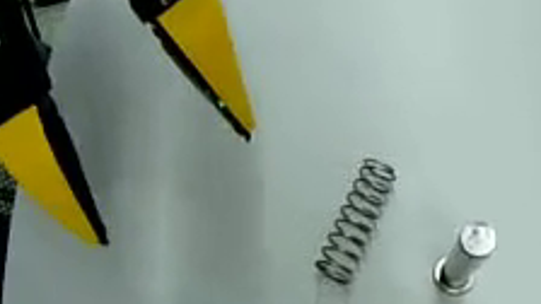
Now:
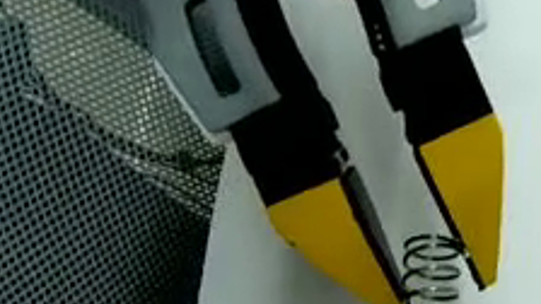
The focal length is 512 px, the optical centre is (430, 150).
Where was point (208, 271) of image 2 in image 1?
[8, 265]
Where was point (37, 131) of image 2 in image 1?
out of view
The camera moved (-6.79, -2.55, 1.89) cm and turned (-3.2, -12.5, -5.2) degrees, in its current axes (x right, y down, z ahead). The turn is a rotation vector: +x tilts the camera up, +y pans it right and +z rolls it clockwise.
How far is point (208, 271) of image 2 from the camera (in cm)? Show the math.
Same point in image 1: (8, 265)
Lens distortion: too large to triangulate
Estimated depth ≈ 20.5 cm
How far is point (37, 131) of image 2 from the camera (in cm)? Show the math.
Same point in image 1: out of view, so can't triangulate
Estimated depth ≈ 17.7 cm
